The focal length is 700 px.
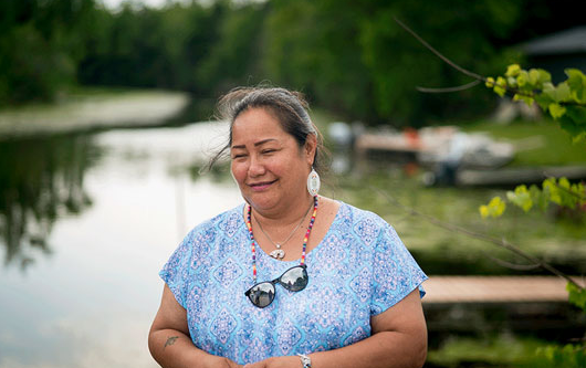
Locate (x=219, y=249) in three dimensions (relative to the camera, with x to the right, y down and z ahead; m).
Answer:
(-0.22, 0.19, 2.06)

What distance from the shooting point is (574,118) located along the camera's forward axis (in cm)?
228

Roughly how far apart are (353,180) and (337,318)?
1466 centimetres

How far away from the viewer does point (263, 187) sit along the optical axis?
203cm

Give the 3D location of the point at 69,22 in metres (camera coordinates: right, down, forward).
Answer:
(-18.58, -13.40, 57.90)

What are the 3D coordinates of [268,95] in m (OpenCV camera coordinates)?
(-0.07, -0.26, 2.04)

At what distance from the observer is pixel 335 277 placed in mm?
1936

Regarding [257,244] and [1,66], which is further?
[1,66]

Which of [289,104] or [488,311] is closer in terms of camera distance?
[289,104]

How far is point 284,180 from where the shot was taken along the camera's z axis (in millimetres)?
2032

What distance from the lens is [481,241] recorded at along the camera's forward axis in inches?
393

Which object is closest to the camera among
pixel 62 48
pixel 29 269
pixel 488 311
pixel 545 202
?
pixel 545 202

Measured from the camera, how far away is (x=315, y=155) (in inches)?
88.6

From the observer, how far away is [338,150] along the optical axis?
23087mm

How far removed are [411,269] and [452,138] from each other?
55.6 ft

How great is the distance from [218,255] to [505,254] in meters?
7.59

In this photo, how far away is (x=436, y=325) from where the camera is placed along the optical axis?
231 inches

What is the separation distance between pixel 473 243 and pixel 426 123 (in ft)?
58.3

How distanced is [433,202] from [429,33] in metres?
11.8

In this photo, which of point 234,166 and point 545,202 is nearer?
point 234,166

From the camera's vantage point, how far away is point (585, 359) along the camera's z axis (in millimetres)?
2692

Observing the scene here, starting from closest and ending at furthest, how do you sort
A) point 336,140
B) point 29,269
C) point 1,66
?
1. point 29,269
2. point 336,140
3. point 1,66

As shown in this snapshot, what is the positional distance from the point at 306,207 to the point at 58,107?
171 ft
